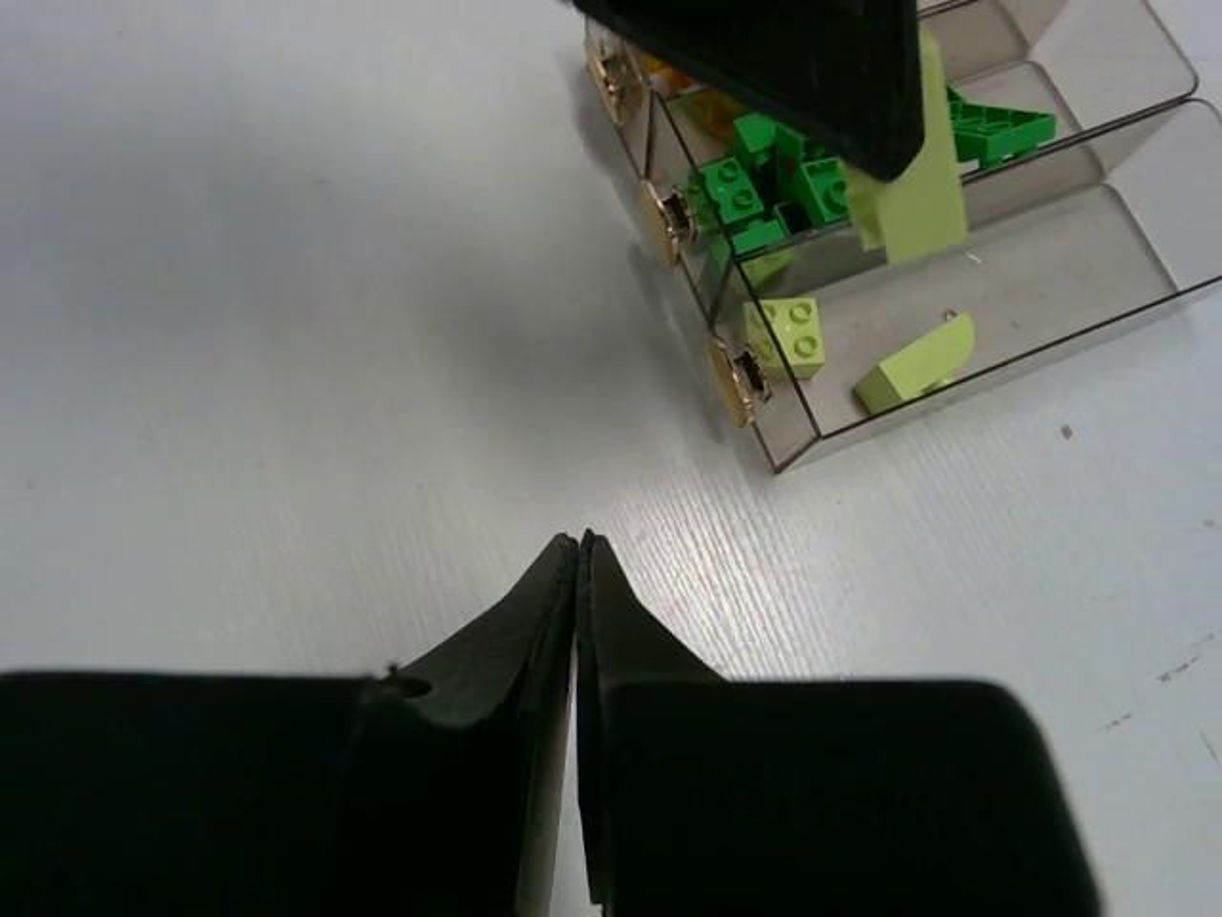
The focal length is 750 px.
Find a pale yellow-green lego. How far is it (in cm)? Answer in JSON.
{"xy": [927, 363], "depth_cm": 31.5}
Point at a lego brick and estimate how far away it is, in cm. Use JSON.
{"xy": [791, 316], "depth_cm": 32.9}
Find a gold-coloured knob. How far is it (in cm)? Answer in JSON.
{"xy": [669, 218], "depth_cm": 32.3}
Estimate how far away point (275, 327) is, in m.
0.350
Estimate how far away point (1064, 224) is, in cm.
37.0
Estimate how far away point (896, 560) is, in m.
0.329
